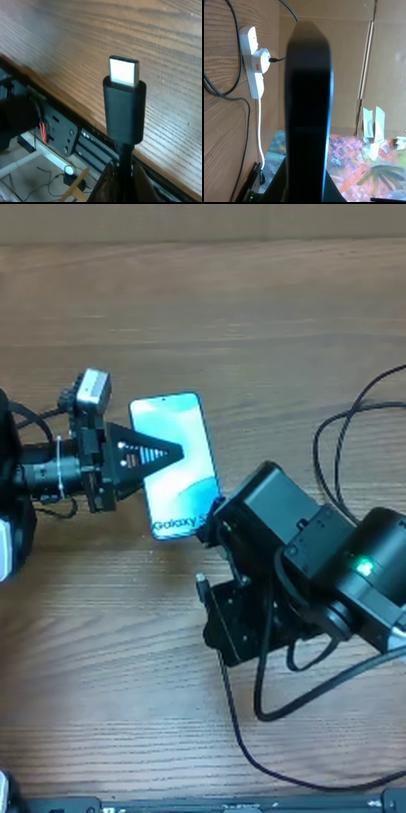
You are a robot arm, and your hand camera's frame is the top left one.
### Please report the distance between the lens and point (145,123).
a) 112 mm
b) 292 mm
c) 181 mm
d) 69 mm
b)

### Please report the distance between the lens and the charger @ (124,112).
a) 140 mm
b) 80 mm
b)

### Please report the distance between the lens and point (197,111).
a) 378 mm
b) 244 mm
b)

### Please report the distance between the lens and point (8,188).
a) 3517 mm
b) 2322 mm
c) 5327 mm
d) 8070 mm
b)

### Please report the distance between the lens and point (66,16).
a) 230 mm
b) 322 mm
b)

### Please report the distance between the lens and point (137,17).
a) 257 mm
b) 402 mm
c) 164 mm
a)

